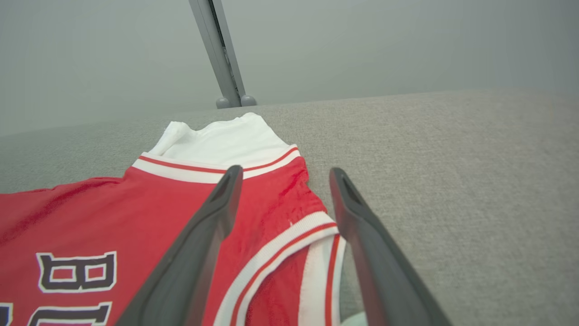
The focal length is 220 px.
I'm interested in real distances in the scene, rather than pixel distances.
From the point at column 303, row 21 to the point at column 163, row 86 it is 0.390 m.
The camera sees the point at column 163, row 86 at a depth of 0.579 m.
Between the point at column 377, row 249 and the point at column 447, row 229, the one that lies farther from the camera is the point at column 447, row 229.
